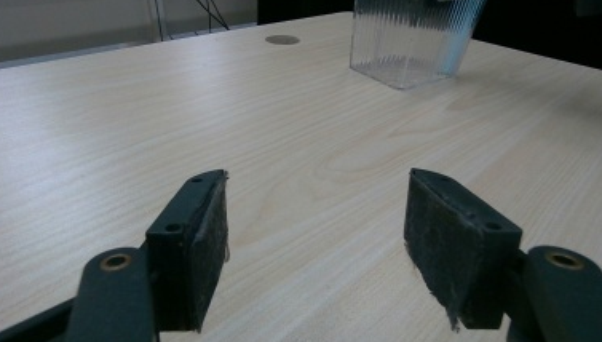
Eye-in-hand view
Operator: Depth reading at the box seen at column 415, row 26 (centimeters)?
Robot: 31.0 cm.
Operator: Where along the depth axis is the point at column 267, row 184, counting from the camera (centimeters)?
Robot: 21.2 cm.
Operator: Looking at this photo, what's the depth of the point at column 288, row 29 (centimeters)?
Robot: 53.6 cm.
